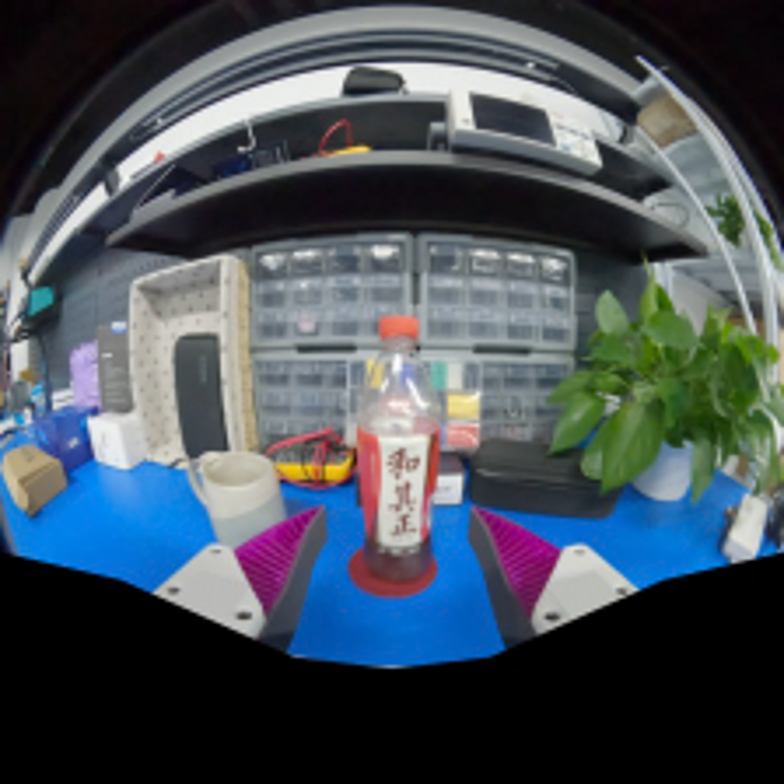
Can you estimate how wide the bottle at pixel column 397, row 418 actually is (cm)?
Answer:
5.3
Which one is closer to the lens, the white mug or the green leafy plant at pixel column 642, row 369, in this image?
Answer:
white mug
